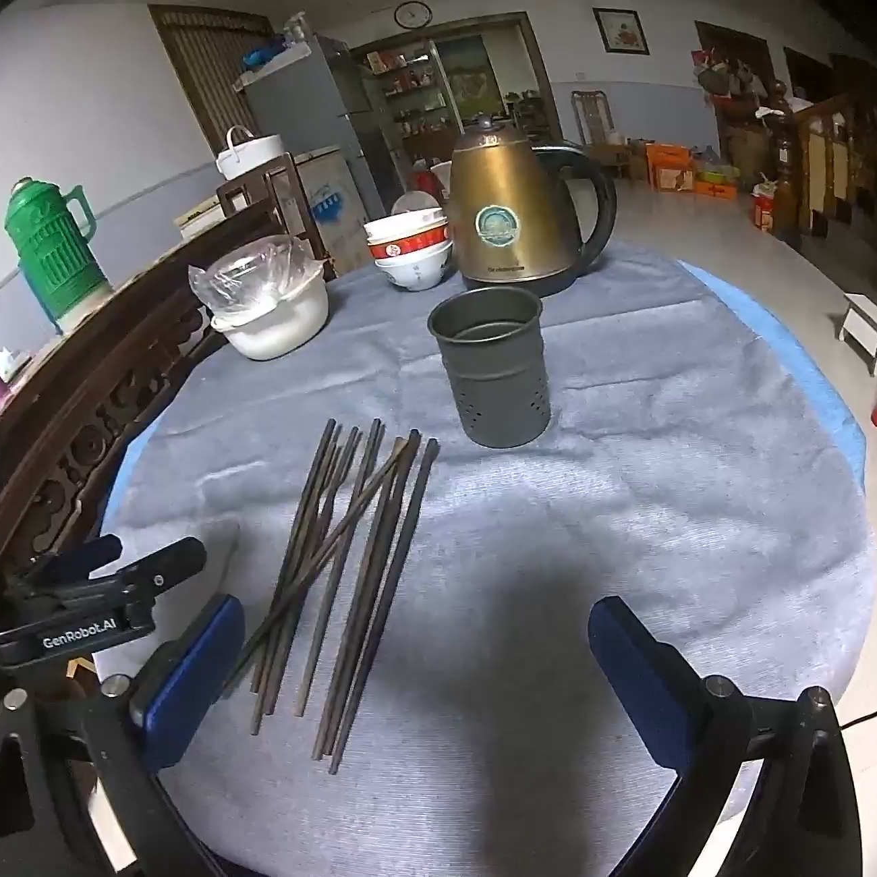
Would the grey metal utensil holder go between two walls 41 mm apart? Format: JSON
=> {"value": false}
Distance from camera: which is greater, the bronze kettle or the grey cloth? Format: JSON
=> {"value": "bronze kettle"}
